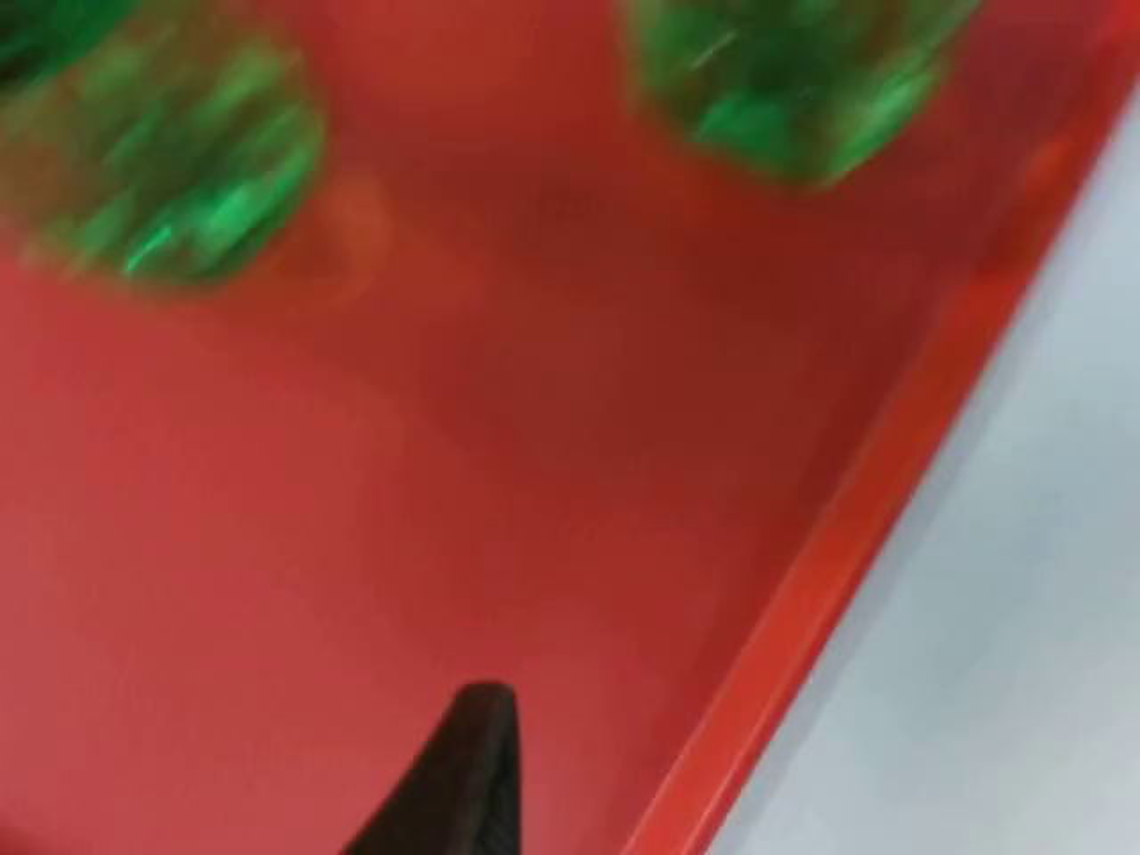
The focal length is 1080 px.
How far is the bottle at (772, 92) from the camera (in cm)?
22.2
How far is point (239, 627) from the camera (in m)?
0.220
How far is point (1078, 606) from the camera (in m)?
0.228
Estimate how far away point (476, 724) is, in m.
0.103
